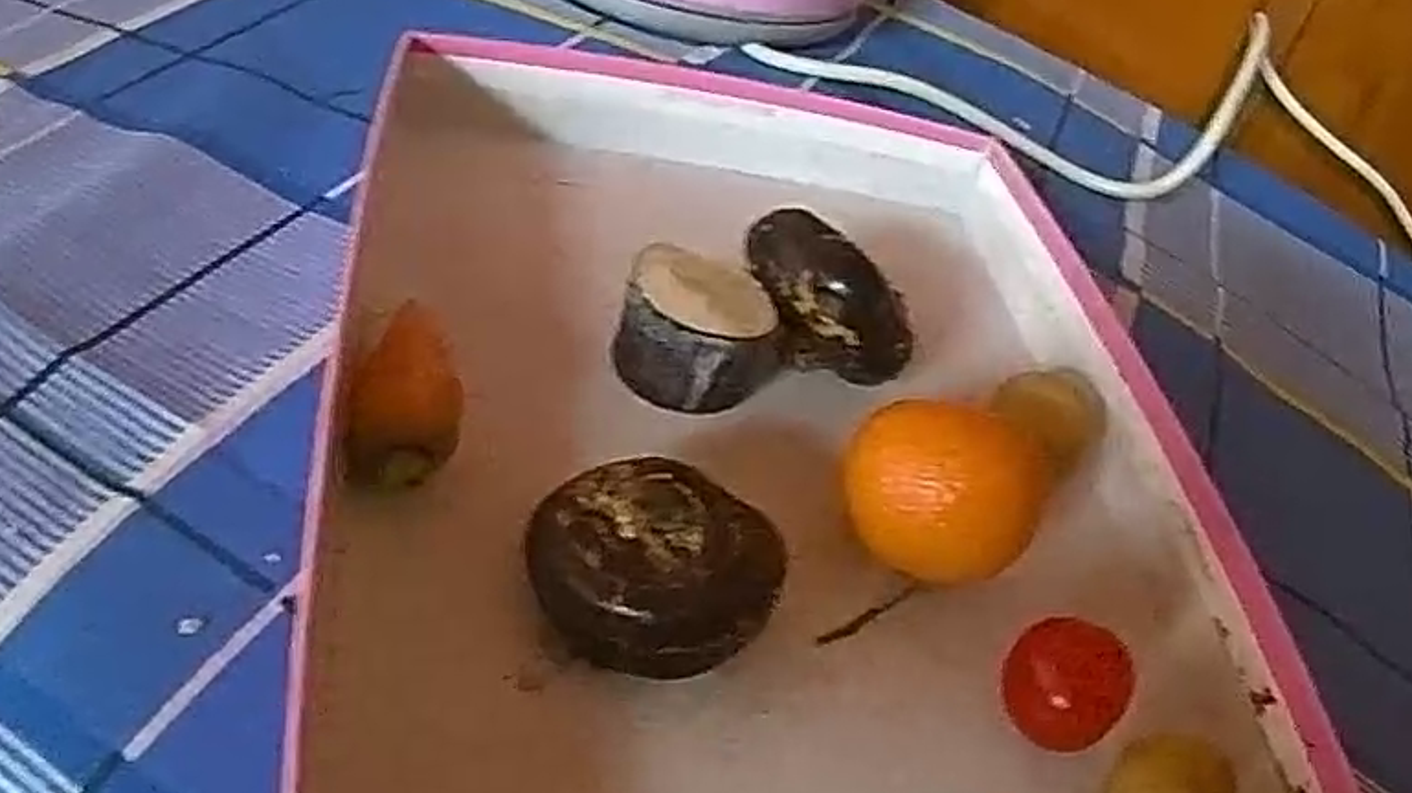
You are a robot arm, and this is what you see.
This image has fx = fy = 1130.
For the red fruit at (1069, 683) to end up at the shallow pink-rimmed tray at (1311, 740), does it shift right or left?
right
To get the small orange-red fruit at (408, 399) over to the dark round fruit at (656, 564), would it have to go right or left in the image?
right
If the robot picked up the orange at (944, 491), would it need to carry it left or right to reach the dark round fruit at (656, 564)?
left
To get the small orange-red fruit at (408, 399) to the red fruit at (1069, 683), which way does it have to go in the frame: down or up?
down
I'm curious, is the dark round fruit at (656, 564) wider than 7 centimeters? Reply YES or NO.
NO
Which way does the shallow pink-rimmed tray at (1311, 740) have to go in the picture to reach the orange at (944, 491)? Up or down?
up
